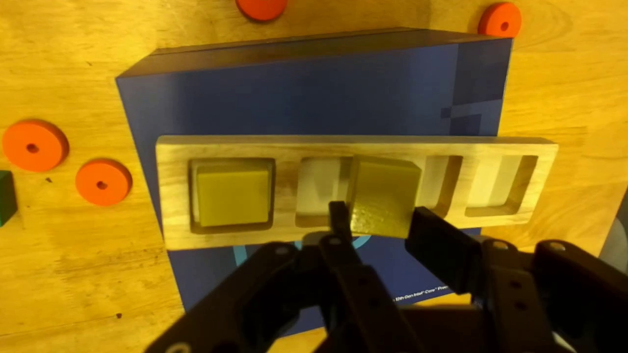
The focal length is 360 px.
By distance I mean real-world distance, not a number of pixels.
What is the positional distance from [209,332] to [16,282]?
0.311 meters

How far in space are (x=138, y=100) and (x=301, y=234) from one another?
9.8cm

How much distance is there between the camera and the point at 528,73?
341 millimetres

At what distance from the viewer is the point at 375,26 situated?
285mm

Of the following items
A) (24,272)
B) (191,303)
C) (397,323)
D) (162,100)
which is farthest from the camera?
(24,272)

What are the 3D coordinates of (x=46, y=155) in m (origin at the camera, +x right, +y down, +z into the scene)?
(-0.189, -0.016, 0.254)

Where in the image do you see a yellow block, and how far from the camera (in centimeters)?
(384,196), 15.8 centimeters

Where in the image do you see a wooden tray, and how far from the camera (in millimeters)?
[284, 191], 174 millimeters

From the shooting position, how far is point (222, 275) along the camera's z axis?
0.655ft

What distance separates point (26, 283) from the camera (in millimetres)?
299

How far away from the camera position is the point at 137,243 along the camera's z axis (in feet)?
1.015

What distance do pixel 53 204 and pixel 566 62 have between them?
468mm

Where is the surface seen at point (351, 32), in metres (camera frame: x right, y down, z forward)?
(0.027, -0.111, 0.274)

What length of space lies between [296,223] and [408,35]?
0.144m

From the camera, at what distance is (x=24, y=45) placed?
0.233 m

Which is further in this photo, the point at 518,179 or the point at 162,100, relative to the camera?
the point at 518,179

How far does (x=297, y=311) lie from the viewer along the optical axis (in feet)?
0.396

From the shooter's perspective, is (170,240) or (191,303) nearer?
(170,240)

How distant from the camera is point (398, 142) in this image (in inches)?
7.11
